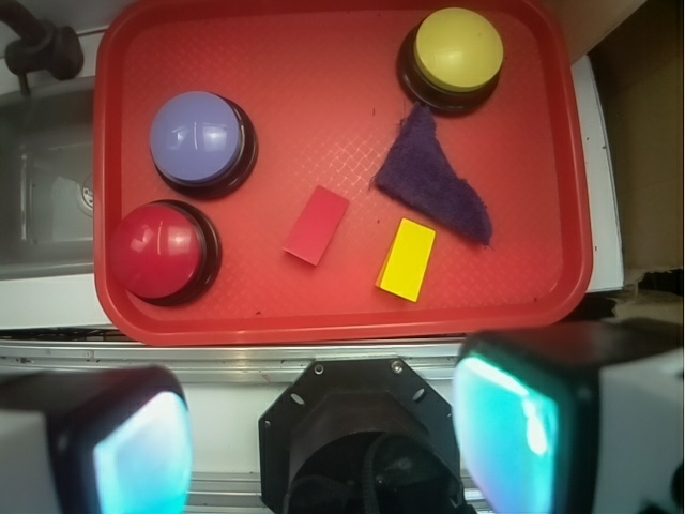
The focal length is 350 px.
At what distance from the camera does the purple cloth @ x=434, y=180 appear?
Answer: 0.279 m
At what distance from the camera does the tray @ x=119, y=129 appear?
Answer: 0.294 m
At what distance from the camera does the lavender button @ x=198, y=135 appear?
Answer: 0.262 m
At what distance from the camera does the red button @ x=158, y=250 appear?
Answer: 0.258 m
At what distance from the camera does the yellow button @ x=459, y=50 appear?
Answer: 0.261 m
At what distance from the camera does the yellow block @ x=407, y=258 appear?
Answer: 0.281 m
